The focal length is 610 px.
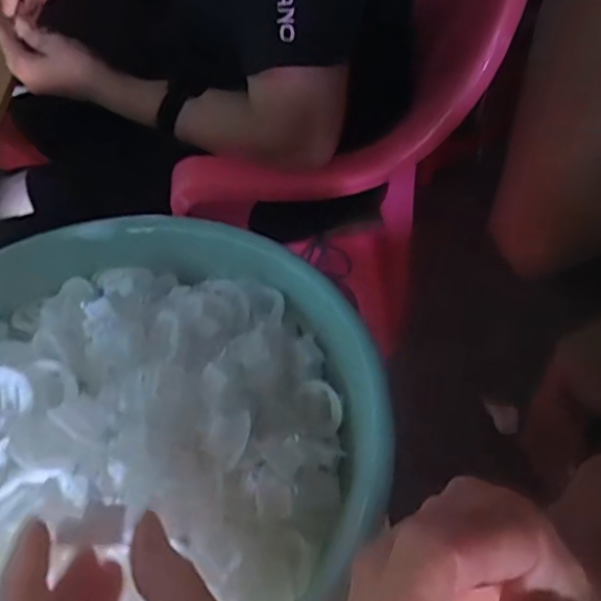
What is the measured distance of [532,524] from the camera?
0.191 metres

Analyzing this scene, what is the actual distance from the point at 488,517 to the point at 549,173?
0.897 m

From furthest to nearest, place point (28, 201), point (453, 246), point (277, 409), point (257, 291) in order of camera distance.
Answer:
1. point (453, 246)
2. point (28, 201)
3. point (257, 291)
4. point (277, 409)

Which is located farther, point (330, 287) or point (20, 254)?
point (20, 254)

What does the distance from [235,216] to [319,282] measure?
0.410 m

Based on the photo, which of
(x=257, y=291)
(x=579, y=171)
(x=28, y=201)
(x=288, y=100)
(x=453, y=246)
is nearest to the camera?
(x=257, y=291)

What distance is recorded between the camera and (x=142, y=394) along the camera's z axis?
31.4 centimetres

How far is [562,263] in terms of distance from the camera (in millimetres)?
1106

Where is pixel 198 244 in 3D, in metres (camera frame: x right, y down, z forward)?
(-0.066, -0.038, 0.417)

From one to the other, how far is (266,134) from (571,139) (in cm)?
57.0

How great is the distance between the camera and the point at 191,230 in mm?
418

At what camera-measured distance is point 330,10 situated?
0.770 m

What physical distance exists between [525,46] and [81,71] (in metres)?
0.659

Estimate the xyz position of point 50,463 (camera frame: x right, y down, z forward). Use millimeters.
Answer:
(-111, 74, 294)

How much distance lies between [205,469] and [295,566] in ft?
0.220

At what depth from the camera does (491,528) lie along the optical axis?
0.609 feet

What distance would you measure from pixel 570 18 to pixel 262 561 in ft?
2.765

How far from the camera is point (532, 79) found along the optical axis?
92.0 centimetres

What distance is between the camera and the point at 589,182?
93.3 cm

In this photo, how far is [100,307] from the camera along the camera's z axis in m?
0.345

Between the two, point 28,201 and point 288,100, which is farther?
point 28,201

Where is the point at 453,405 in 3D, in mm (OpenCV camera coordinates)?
(247, 165, 952)

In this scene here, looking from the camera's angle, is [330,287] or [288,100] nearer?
[330,287]
